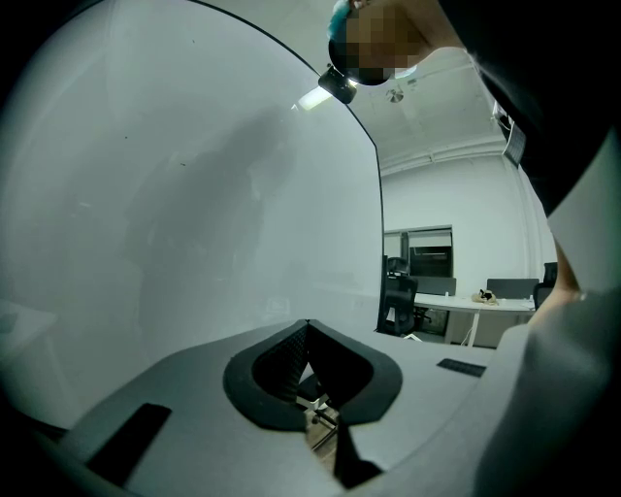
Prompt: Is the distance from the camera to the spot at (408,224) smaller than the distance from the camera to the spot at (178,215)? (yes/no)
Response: no

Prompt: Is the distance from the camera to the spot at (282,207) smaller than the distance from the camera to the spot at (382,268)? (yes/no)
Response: yes

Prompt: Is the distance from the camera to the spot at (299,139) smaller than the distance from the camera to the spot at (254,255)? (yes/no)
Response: no

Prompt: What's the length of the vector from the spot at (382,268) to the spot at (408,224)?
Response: Roughly 293.3 cm in a straight line.

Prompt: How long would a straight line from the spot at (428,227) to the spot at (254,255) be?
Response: I get 346.7 cm.

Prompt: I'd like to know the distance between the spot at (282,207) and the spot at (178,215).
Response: roughly 12.9 cm

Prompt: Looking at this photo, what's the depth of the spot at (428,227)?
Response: That's 252.8 cm.

